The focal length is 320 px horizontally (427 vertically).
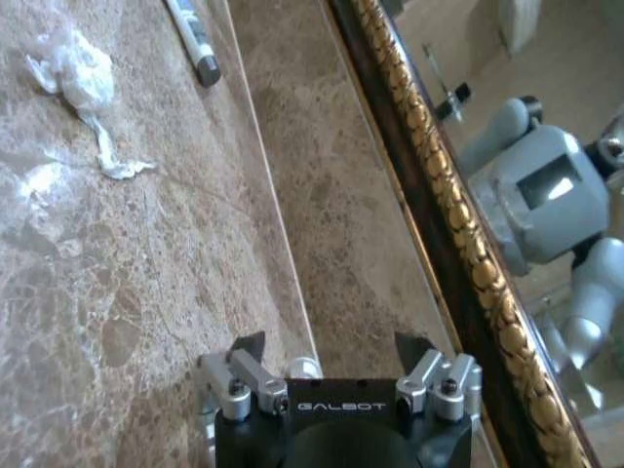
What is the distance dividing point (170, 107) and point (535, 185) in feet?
3.353

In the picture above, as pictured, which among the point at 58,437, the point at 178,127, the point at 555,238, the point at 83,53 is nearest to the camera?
the point at 58,437

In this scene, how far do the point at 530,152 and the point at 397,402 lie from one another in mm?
1080

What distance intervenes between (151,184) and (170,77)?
0.107 meters

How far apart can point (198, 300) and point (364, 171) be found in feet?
0.604

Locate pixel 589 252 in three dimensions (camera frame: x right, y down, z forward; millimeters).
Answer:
(787, 21, 905)

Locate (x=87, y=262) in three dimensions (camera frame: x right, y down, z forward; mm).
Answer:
(-126, 8, 172)

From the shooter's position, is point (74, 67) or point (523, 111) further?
point (523, 111)

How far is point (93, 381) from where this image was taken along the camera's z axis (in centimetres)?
15.4

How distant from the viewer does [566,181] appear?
0.901 m

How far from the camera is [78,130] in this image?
196mm

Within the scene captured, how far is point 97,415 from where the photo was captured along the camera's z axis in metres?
0.150

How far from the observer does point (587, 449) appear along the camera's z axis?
216 millimetres

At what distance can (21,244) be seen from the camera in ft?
0.493

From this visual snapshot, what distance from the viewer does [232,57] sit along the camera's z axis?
1.388 feet

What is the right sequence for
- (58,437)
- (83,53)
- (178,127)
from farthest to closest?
(178,127)
(83,53)
(58,437)

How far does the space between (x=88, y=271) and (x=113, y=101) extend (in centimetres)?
10.7

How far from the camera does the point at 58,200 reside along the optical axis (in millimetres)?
172

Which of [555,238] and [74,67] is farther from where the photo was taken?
[555,238]

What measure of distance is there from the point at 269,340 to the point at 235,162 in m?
0.148

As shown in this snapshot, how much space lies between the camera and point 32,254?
15.2 centimetres

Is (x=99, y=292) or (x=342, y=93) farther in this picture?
(x=342, y=93)

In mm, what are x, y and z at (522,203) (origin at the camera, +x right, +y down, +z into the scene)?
(620, -88, 946)
